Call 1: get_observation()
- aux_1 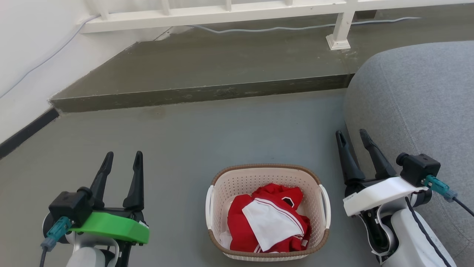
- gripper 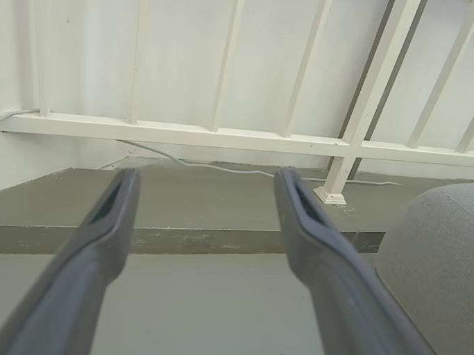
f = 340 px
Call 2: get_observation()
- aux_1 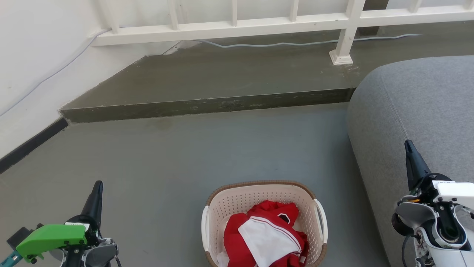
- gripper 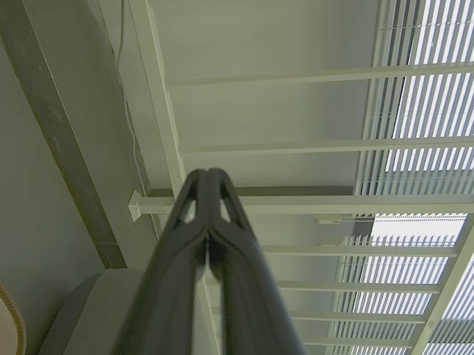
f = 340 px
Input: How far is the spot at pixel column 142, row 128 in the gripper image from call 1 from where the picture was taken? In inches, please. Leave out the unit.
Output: 29.1
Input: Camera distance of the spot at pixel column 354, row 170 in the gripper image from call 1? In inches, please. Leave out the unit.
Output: 46.7
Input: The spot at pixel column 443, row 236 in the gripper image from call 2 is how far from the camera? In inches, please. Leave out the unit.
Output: 45.6
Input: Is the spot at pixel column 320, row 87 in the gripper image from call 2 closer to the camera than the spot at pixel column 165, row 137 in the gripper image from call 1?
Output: no
